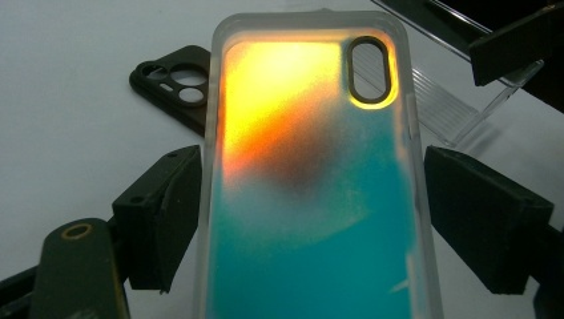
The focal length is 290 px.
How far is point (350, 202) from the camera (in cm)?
8.2
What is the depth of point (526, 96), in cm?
38.1
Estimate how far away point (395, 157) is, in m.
0.09
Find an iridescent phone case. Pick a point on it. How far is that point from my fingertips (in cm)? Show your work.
Where the fingertips would meet: pixel (307, 164), depth: about 11.2 cm
Iridescent phone case: pixel (315, 247), depth: about 7.9 cm
Ahead = object depth - fingertip depth = 7.9 - 11.2 = -3.3 cm
Right of the fingertips: about -0.1 cm
Down from the fingertips: about 2.2 cm
Total distance = sqrt(ahead^2 + right^2 + down^2) = sqrt((-3.3)^2 + (-0.1)^2 + 2.2^2) = 4.0 cm
